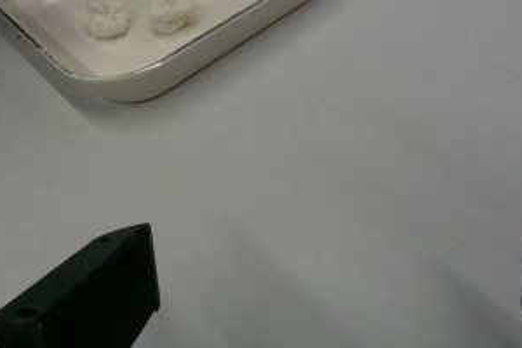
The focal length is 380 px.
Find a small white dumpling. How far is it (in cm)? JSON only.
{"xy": [110, 26], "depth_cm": 18.0}
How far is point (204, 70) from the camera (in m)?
0.17
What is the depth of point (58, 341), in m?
0.06
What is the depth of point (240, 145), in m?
0.15
